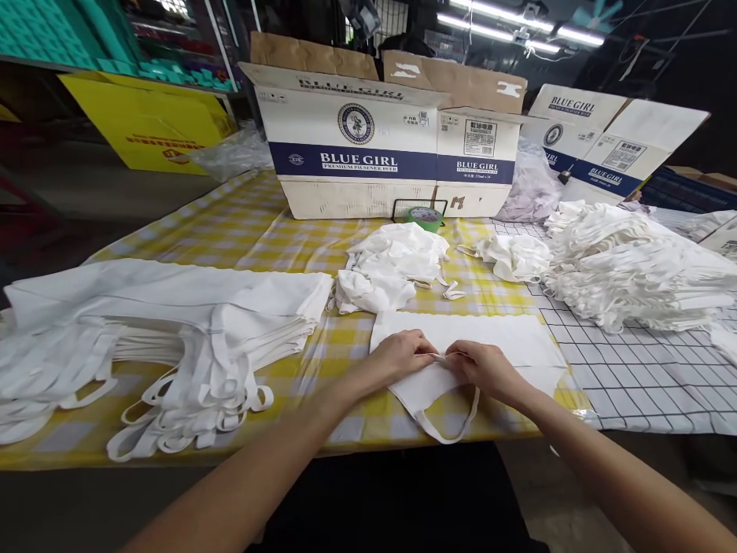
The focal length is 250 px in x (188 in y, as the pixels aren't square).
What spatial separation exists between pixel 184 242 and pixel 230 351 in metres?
0.39

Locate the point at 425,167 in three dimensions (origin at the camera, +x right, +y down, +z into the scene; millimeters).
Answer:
(142, -368, 602)

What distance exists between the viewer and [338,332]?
418 millimetres

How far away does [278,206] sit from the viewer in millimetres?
767

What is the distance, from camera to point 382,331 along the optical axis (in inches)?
16.21

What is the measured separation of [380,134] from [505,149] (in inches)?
13.39

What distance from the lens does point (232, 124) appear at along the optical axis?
7.715ft

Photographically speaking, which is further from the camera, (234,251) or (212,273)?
(234,251)

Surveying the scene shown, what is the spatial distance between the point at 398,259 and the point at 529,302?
0.990 ft

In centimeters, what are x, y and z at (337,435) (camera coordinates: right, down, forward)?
(-3.0, 23.9, 30.8)

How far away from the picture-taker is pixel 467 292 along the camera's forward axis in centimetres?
48.4

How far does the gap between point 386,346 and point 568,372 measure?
1.002 feet

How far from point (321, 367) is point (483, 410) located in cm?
22.7

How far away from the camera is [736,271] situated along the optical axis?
27.4 cm

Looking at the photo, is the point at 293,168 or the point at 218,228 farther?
the point at 218,228

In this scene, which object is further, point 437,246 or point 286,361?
point 437,246

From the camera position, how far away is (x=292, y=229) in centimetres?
66.0

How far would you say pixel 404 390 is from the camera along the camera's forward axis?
1.114 feet

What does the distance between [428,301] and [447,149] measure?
0.51 meters

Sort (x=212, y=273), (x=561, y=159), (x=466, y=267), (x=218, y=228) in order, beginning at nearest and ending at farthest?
(x=212, y=273) < (x=466, y=267) < (x=218, y=228) < (x=561, y=159)

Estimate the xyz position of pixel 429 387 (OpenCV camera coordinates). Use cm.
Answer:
(8.5, 20.4, 33.8)

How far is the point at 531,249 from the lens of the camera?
477 mm

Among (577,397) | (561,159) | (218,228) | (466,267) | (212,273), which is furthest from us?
(561,159)
